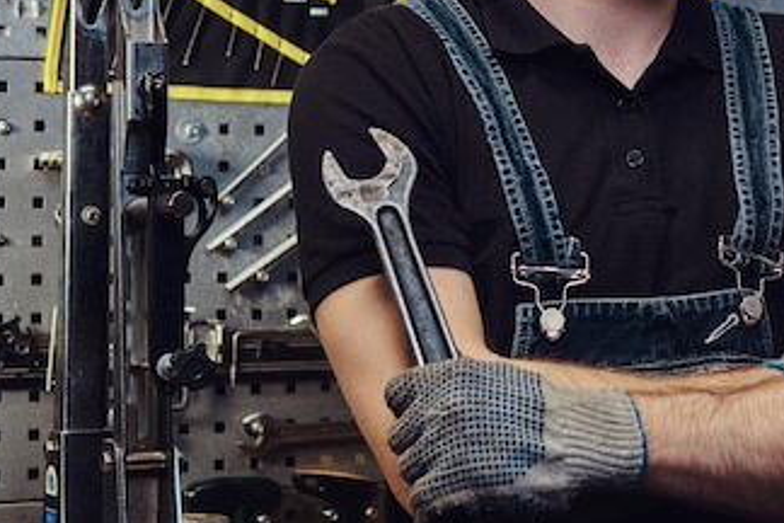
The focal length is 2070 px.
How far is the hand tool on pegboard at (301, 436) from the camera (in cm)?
327.9
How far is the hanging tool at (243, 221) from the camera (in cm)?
335.0
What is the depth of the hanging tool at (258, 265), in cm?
334.8
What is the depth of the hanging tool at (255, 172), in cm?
336.3
